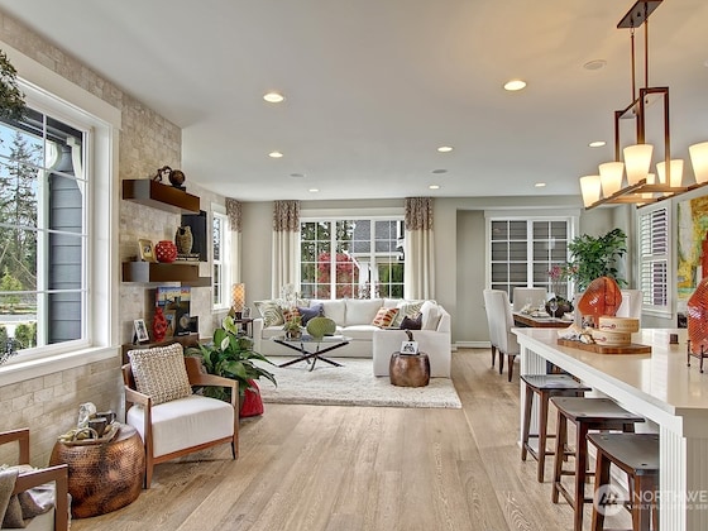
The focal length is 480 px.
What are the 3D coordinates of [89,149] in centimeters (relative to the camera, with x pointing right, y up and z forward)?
(-183, 80, 330)

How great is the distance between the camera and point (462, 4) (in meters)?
2.38

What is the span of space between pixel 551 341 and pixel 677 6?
1.81m

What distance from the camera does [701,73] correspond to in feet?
10.7

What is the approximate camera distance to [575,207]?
818cm

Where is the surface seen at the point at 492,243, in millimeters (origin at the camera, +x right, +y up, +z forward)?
(2427, 388, 8532)

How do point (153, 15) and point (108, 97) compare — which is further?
point (108, 97)

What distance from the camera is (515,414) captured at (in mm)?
4469

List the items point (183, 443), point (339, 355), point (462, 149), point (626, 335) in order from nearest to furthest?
point (626, 335) < point (183, 443) < point (462, 149) < point (339, 355)

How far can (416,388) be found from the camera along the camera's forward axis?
17.4 feet

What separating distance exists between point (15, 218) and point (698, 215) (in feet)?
22.6

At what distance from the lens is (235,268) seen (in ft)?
28.2

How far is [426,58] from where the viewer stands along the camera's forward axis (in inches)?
118

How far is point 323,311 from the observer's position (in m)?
7.82

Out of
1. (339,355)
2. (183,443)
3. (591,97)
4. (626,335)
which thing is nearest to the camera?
(626,335)

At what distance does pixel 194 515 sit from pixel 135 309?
5.57ft

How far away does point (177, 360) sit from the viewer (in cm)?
339

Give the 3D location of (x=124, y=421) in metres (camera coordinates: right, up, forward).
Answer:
(-1.67, -1.13, 3.47)

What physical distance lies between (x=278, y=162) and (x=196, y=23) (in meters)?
3.21

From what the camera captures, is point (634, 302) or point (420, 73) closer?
point (420, 73)

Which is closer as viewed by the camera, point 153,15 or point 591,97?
point 153,15

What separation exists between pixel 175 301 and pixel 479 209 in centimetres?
570

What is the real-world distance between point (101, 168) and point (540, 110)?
3379 millimetres
